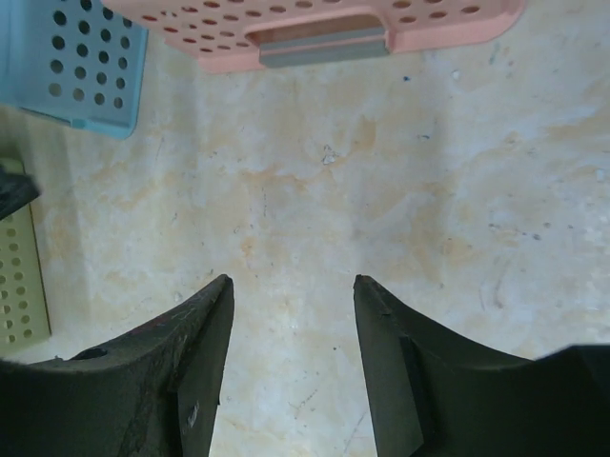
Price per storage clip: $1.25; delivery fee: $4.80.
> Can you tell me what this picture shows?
Two dark gripper fingers reach over a pale, marble-patterned surface with pink, blue and yellow-green perforated plastic containers around its edges.
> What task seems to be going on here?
Possibly handling or sorting plastic baskets
> I need to know if the spot at (517, 276) is closer than 90 mm to the camera. Answer in JSON.
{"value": false}
> The spot at (288, 111) is further than the pink perforated basket at (324, 29) by how much in millimeters? Answer in JSON.
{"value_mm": 41}
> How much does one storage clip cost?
One storage clip costs $1.25.
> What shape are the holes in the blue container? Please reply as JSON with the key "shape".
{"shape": "round"}
> distance from camera to the spot at (221, 229) in millimeters? Answer in JSON.
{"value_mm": 277}
